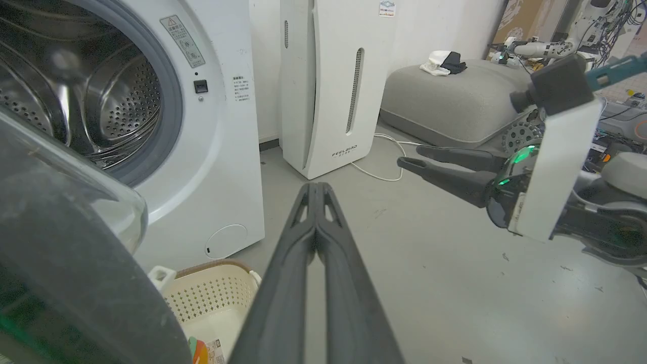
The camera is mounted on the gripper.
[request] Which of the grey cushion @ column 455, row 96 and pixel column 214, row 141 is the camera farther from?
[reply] Out of the grey cushion @ column 455, row 96 and pixel column 214, row 141, the one further from the camera is the grey cushion @ column 455, row 96.
